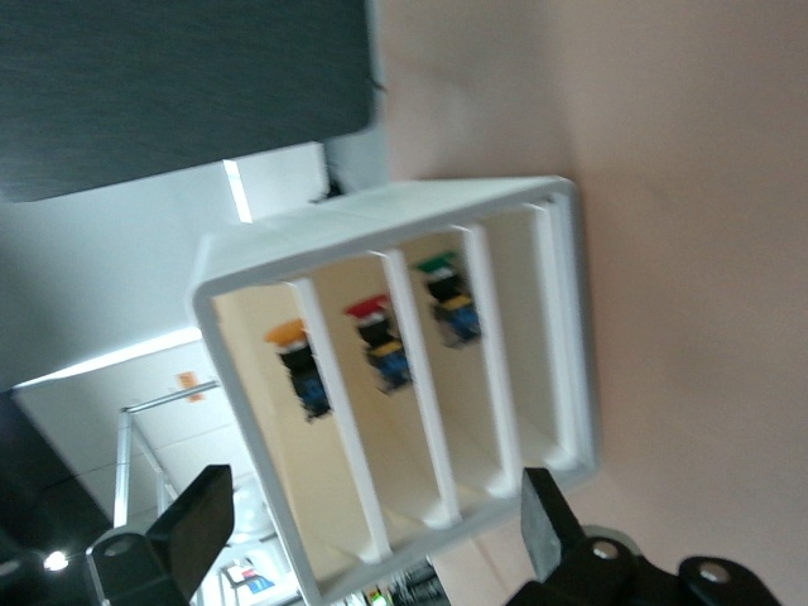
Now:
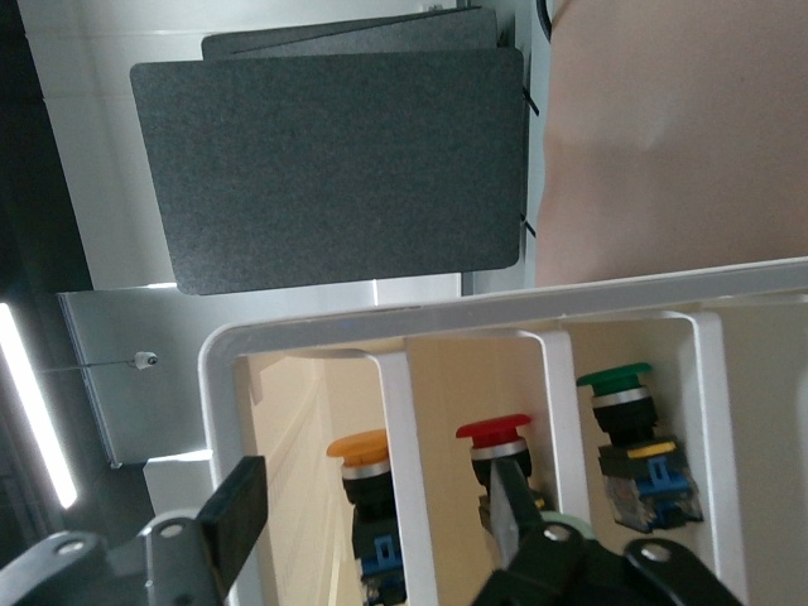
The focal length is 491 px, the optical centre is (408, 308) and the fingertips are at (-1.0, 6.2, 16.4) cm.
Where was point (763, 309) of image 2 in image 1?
[509, 214]
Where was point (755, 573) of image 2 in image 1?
[513, 359]
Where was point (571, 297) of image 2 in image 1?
[396, 229]
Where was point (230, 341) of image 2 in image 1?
[202, 290]
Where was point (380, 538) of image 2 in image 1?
[308, 381]
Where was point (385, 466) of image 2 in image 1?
[304, 342]
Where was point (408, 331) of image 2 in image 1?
[307, 264]
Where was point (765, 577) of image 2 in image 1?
[519, 360]
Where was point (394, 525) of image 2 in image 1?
[315, 372]
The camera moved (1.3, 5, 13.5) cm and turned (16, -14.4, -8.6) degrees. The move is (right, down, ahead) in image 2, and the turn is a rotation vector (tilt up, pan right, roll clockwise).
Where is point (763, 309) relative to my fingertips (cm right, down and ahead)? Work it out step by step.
Match in image 1: (509, 214)
Lens distortion: small
Without the rotation = (509, 214) rotated by (-16, 14.4, 8.6) degrees = (650, 378)
Shift in x = 650 - 763 = -113 px
Pixels from centre = 650 - 408 = 242 px
Depth = (focal length * move right - pixels from centre * move ahead) / shift = (491 * 1.3 - 242 * 13.5) / (-113) = (638.3 - 3267) / (-113) = -2628.7 / (-113) = 23.3 cm
Right of the camera ≈ 17.1 cm
Down from the camera ≈ 0.1 cm
Offset = (right, down, depth) - fingertips = (17.1, 0.1, 23.3) - (-1.0, 6.2, 16.4) = (18.1, -6.1, 6.9) cm
Between the fingers? no
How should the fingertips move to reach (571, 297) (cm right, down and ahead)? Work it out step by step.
Match in image 1: (396, 229)
Lens distortion: small
Without the rotation = (396, 229) rotated by (-16, 14.4, 8.6) degrees = (523, 376)
Shift in y = 376 - 297 = 79 px
Pixels from centre = 376 - 308 = 68 px
Depth = (focal length * move down - pixels from centre * move ahead) / shift = (491 * 5 - 68 * 13.5) / 79 = (2455 - 918) / 79 = 1537 / 79 = 19.5 cm
Right of the camera = (x - centre x) * depth / focal length = (571 - 408) * 19.5 / 491 = 6.5 cm
Down from the camera = (y - centre y) * depth / focal length = (297 - 308) * 19.5 / 491 = -0.4 cm
Offset = (right, down, depth) - fingertips = (6.5, -0.4, 19.5) - (-1.0, 6.2, 16.4) = (7.5, -6.6, 3.1) cm
Between the fingers? no
